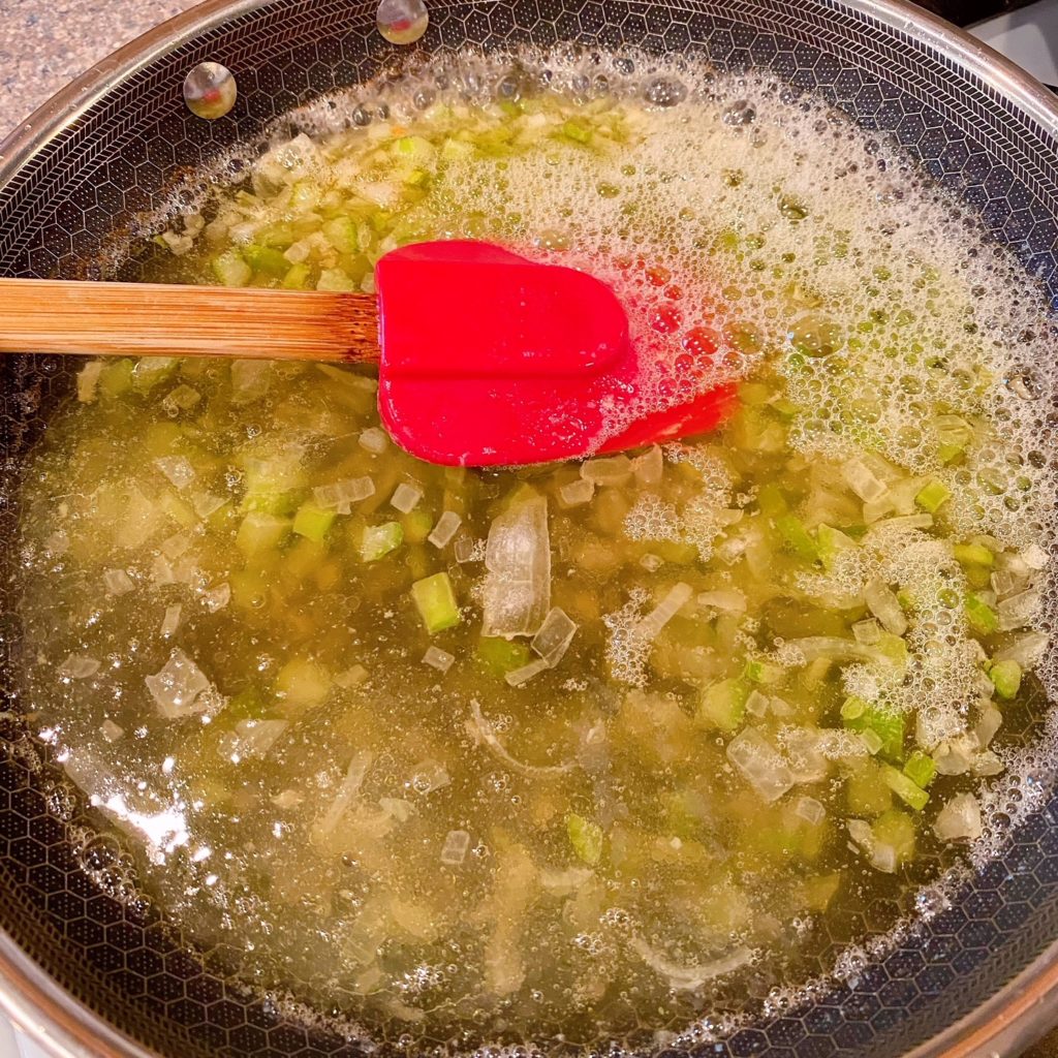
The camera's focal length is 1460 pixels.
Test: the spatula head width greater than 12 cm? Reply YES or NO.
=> NO
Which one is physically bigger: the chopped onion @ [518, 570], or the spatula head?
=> The spatula head
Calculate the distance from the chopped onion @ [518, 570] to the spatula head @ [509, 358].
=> 5.3 cm
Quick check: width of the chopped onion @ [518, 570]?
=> 1.6 cm
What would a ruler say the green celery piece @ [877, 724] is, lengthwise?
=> 1.8 cm
